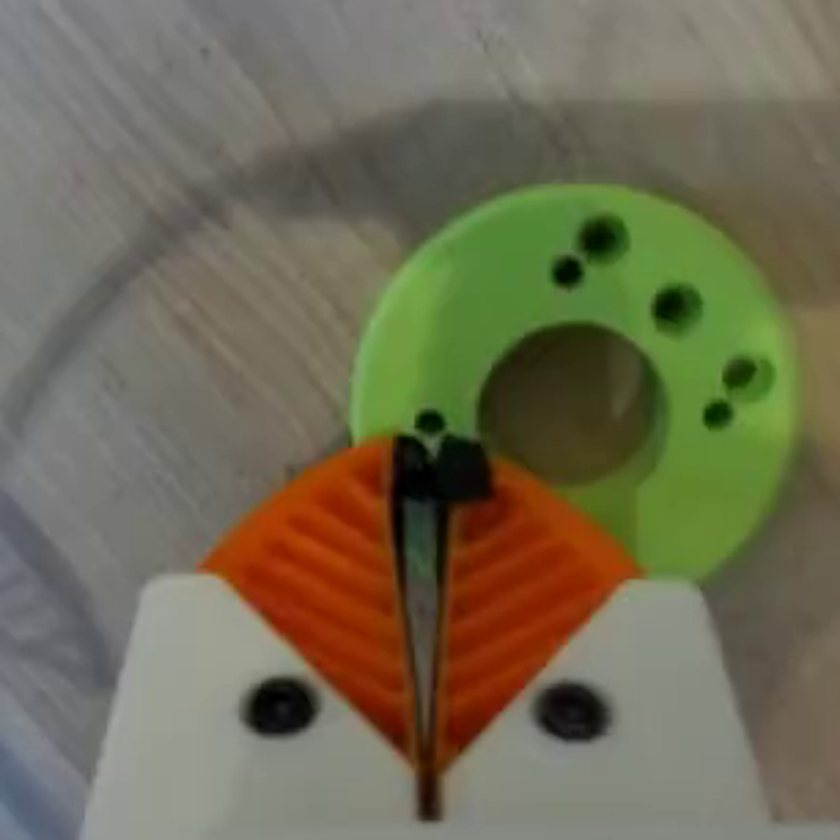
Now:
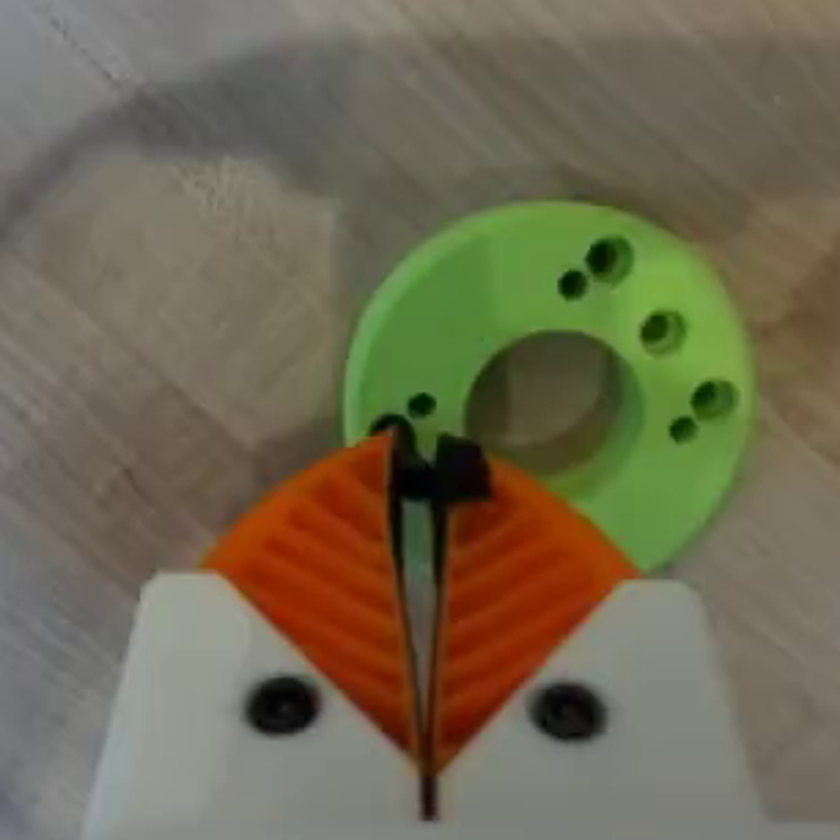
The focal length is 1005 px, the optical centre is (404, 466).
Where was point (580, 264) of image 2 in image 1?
moved
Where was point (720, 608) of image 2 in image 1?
out of view
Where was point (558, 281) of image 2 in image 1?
moved
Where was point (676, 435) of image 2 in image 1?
moved
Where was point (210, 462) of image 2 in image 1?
hidden
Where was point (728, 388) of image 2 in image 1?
moved
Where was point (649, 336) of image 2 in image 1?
moved
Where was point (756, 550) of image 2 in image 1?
out of view
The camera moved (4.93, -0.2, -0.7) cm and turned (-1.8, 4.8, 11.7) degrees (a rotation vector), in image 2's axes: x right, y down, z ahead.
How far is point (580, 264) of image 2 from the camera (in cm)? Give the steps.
In image 1: it moved, so can't triangulate
Estimated depth ≈ 20.8 cm
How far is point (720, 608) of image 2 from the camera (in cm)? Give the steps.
In image 1: out of view, so can't triangulate
Estimated depth ≈ 24.6 cm
